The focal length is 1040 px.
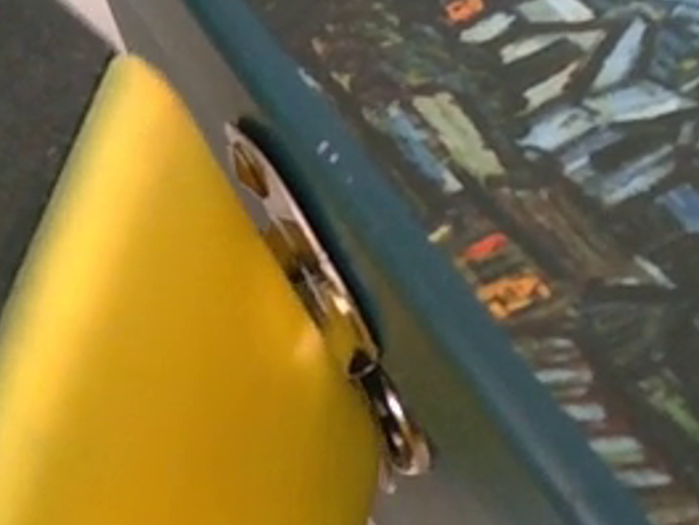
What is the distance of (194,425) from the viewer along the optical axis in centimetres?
6.7

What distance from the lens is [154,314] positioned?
0.211ft

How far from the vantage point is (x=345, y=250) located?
8.7 cm

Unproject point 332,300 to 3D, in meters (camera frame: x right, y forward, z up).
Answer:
(-0.001, 0.083, -0.003)

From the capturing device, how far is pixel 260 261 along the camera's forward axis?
2.88 inches

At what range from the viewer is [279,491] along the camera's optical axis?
74 mm

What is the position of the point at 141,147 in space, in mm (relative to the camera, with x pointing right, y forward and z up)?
(-13, 65, 7)

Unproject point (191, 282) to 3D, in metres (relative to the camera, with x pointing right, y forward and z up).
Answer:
(-0.010, 0.067, -0.001)

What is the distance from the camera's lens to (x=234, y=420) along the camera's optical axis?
0.230 feet

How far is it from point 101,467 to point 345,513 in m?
0.03

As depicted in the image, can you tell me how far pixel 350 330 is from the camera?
82mm

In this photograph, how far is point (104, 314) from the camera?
2.35 inches

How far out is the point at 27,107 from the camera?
0.06 m

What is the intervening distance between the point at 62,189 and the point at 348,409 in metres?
0.03
